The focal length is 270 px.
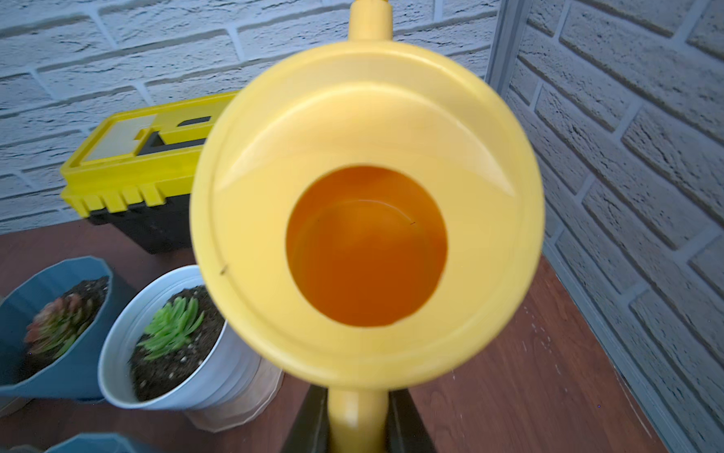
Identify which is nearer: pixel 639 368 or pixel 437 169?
pixel 437 169

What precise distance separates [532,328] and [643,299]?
0.11m

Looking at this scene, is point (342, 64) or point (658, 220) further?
point (658, 220)

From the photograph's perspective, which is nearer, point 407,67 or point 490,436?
point 407,67

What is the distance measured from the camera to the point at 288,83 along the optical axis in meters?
0.07

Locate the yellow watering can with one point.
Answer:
(362, 215)

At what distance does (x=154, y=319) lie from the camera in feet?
0.94

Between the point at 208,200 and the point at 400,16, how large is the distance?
461 mm

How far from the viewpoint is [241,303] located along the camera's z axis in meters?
0.06

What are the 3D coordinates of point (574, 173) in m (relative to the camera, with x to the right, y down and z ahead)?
(0.280, -0.065, 0.367)

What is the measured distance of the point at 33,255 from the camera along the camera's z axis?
539mm

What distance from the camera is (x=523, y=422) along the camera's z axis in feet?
0.94

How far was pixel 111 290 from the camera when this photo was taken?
29.5 centimetres

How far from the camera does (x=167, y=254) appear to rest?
1.597 feet

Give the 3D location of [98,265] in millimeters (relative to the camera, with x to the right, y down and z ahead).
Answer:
(-329, 46, 337)

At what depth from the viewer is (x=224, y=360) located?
25.1cm

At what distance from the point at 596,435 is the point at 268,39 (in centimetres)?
60.6

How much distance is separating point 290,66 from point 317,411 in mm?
78
